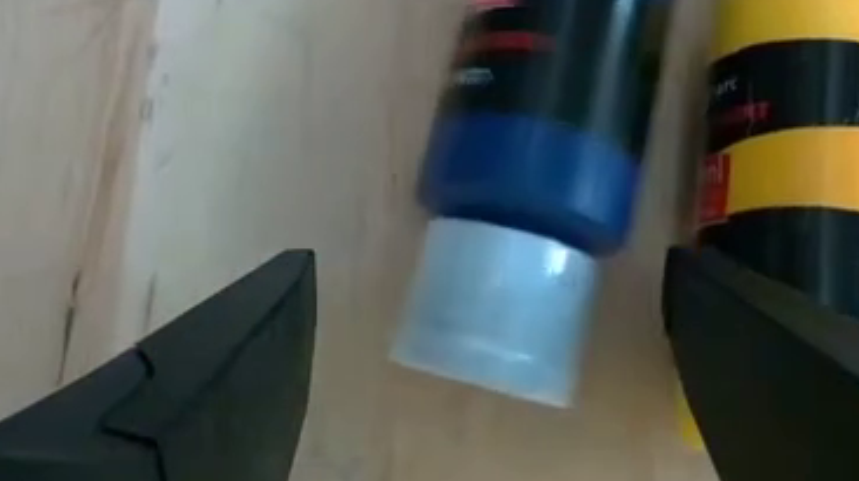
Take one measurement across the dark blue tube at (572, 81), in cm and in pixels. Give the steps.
Actual size: about 3.0 cm
Opposite edges: (457, 55), (654, 100)
Size in the image = sqrt((654 - 457)^2 + (100 - 55)^2) = 202 px
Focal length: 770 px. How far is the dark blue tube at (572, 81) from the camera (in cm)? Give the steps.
Depth = focal length * actual size / size in the image = 770 * 3.0 / 202 = 11.4 cm
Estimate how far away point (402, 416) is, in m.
0.125
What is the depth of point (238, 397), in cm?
7.5
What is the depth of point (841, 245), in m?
0.104
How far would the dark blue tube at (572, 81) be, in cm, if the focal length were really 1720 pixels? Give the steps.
Depth = focal length * actual size / size in the image = 1720 * 3.0 / 202 = 25.5 cm
